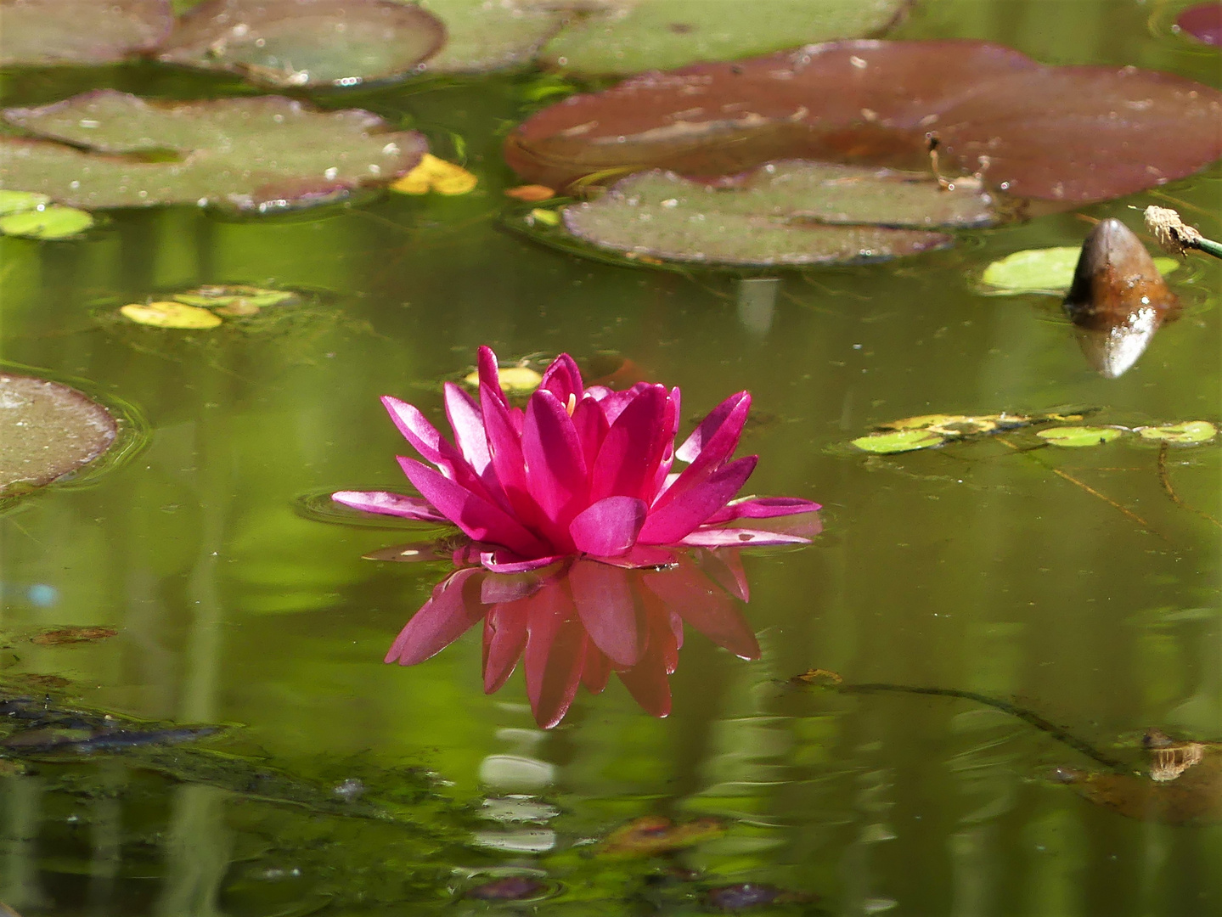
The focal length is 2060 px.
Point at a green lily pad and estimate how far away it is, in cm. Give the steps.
Position in the image: (775, 215)
Endpoints: (565, 219), (991, 211)
Size in pixels = sqrt((991 - 565)^2 + (219 - 211)^2) = 426 px
Physical size ≈ 13.8 cm
Depth = focal length * physical size / size in pixels = 2060 * 13.8 / 426 = 66.7 cm
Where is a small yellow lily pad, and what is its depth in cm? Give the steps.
Position in the image: (171, 315)
Endpoints: (119, 310), (220, 320)
Size in pixels = sqrt((220 - 119)^2 + (320 - 310)^2) = 101 px
Physical size ≈ 3.1 cm
Depth = focal length * physical size / size in pixels = 2060 * 3.1 / 101 = 63.2 cm
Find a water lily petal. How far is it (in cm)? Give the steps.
Position in the image: (470, 510)
Endpoints: (398, 463), (540, 554)
Size in pixels = sqrt((540 - 398)^2 + (554 - 463)^2) = 169 px
Physical size ≈ 4.1 cm
Depth = focal length * physical size / size in pixels = 2060 * 4.1 / 169 = 50.0 cm
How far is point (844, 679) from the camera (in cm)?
45.4
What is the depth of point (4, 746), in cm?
44.2
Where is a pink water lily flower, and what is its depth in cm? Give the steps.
Position in the image: (578, 471)
Endpoints: (336, 493), (816, 504)
Size in pixels = sqrt((816 - 336)^2 + (504 - 493)^2) = 480 px
Physical size ≈ 11.5 cm
Depth = focal length * physical size / size in pixels = 2060 * 11.5 / 480 = 49.4 cm
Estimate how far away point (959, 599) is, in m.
0.479
